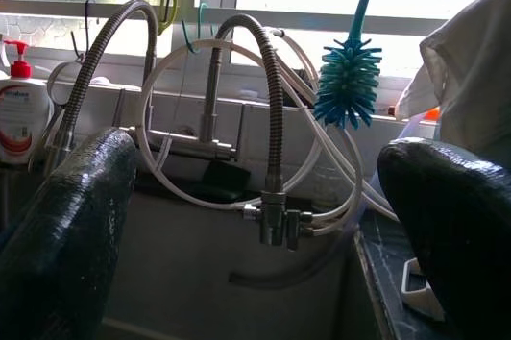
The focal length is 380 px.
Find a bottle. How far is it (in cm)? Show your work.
Position in the image: (21, 100)
Opposite edges: (22, 42), (22, 163)
Span in pixels = 163 − 42 = 121 px
Actual span ≈ 19.2 cm
Depth = focal length × actual span ÷ span in pixels = 380 × 19.2 ÷ 121 = 60.3 cm
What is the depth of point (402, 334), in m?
0.268
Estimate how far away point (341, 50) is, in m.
0.386
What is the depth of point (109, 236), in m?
0.074
